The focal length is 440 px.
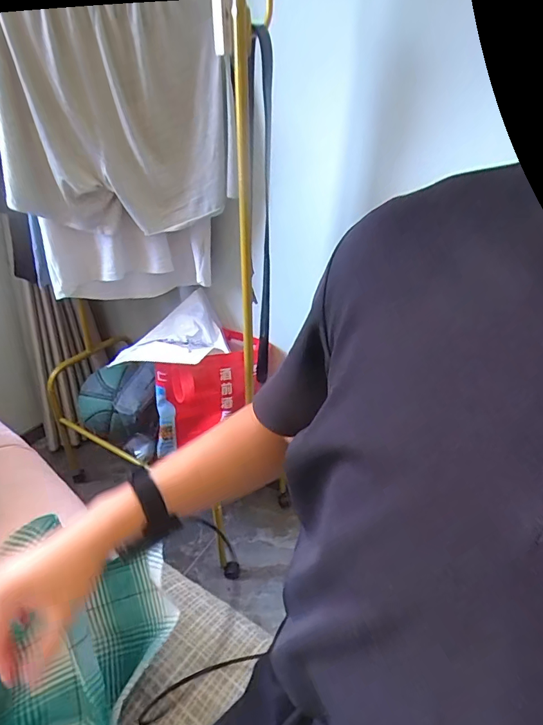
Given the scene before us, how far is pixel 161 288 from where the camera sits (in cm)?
103.8

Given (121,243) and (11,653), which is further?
(121,243)

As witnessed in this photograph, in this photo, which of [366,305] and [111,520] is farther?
[111,520]

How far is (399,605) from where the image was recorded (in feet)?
0.663

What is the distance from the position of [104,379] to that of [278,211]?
598mm

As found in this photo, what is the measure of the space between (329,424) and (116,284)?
32.84 inches

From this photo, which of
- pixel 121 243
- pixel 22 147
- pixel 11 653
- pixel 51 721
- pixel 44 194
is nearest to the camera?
pixel 11 653

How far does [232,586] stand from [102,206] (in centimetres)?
94.6

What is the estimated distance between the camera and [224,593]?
1098 millimetres

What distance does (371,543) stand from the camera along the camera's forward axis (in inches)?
8.37

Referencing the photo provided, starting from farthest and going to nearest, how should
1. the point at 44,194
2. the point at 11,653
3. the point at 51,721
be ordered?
the point at 44,194, the point at 51,721, the point at 11,653

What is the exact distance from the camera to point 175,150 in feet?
2.859

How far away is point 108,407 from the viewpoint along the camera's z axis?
1.100 metres

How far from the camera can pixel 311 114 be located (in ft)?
2.771

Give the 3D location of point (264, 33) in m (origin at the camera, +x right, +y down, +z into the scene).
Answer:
(-0.011, -0.557, 0.737)

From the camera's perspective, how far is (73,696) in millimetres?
519

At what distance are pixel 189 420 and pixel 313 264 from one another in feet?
1.570

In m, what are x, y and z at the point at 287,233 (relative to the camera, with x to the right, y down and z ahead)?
(0.034, -0.274, 0.927)

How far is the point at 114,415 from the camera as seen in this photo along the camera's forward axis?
1.116 metres

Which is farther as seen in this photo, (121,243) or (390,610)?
(121,243)

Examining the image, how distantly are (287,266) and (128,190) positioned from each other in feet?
1.176

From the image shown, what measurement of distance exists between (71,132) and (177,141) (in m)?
0.200

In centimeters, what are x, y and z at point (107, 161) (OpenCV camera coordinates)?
(-29.7, -36.5, 79.1)
